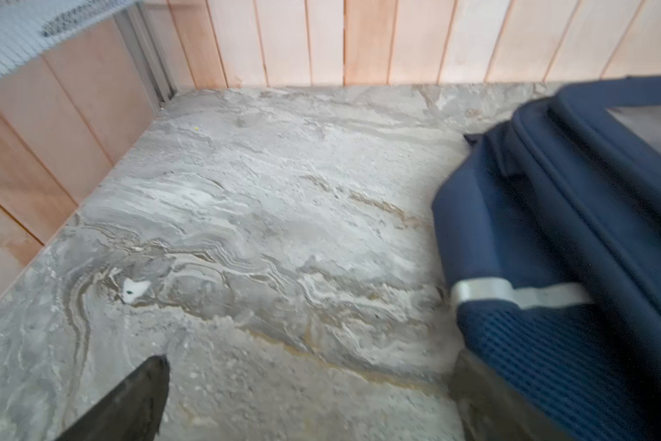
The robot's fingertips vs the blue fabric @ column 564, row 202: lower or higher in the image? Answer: Lower
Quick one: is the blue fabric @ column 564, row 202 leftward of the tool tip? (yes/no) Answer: No
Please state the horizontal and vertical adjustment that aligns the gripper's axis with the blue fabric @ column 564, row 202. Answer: Right: 131 millimeters, up: 22 millimeters
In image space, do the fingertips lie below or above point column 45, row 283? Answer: Below
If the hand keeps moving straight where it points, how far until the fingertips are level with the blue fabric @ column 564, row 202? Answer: 68 millimeters
